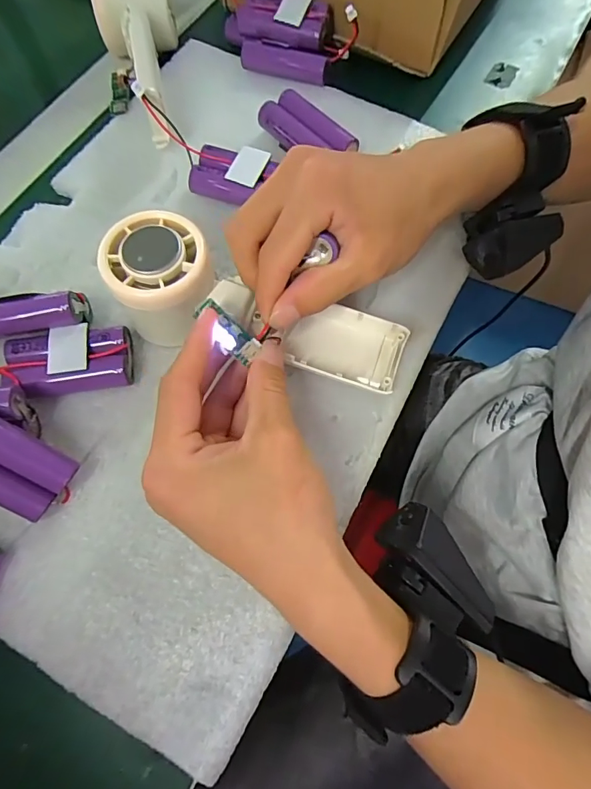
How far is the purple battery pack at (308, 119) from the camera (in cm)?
31.1
